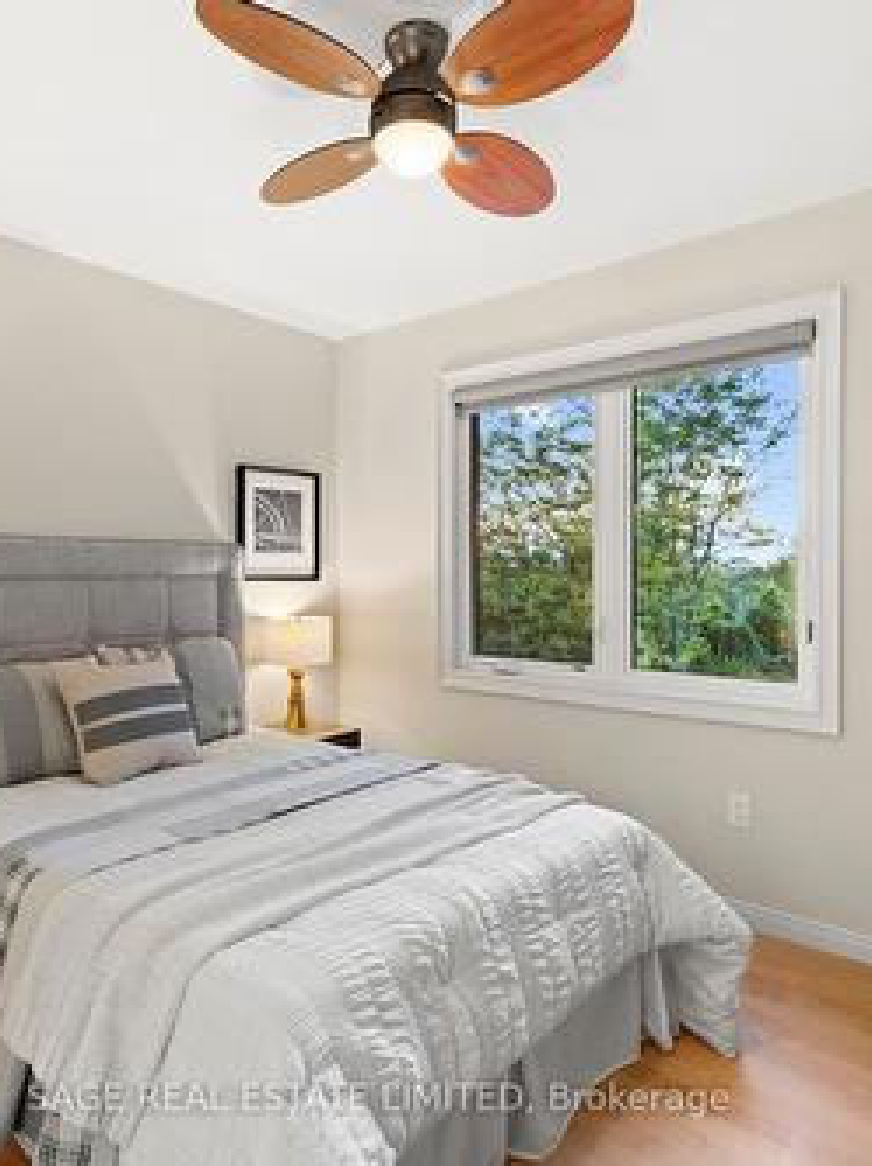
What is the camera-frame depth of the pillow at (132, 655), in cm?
300.6
